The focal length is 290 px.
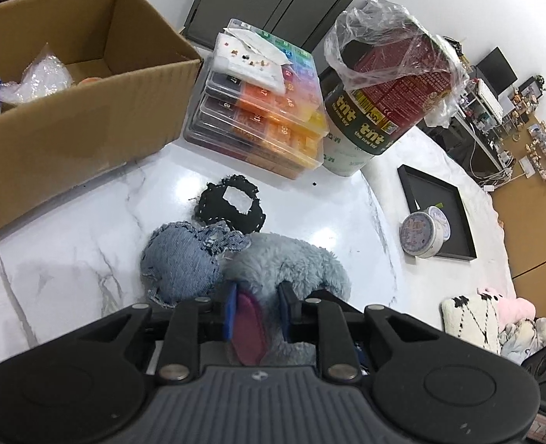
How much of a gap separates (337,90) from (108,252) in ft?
0.95

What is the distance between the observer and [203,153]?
265 mm

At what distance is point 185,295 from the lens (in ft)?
0.52

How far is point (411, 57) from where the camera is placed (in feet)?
0.69

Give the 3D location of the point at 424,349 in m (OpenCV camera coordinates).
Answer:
(0.041, 0.034, 0.064)

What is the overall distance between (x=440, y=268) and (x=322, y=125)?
86.0 cm

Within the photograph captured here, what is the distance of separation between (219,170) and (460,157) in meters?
2.19

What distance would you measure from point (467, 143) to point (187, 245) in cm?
218.9

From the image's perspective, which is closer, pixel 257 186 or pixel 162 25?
pixel 162 25

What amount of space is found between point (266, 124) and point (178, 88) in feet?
0.35

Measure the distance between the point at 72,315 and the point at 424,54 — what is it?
1.165 feet

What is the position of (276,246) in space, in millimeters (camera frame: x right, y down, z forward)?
(2, 14, 161)

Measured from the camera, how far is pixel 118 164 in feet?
0.60

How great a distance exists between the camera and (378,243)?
0.34 m

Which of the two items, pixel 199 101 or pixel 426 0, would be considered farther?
pixel 426 0

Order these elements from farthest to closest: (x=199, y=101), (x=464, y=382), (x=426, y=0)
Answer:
(x=426, y=0) > (x=199, y=101) > (x=464, y=382)

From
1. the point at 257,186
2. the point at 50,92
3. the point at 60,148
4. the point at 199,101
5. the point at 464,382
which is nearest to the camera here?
the point at 464,382

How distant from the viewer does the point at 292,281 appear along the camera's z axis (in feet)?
0.49

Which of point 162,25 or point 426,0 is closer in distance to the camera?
point 162,25

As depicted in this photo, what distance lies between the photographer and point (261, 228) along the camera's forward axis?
10.24 inches

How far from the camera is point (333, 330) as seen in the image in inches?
3.22

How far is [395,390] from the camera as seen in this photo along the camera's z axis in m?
0.05

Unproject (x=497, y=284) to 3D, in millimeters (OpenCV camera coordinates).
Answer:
(1200, 331, 1163)
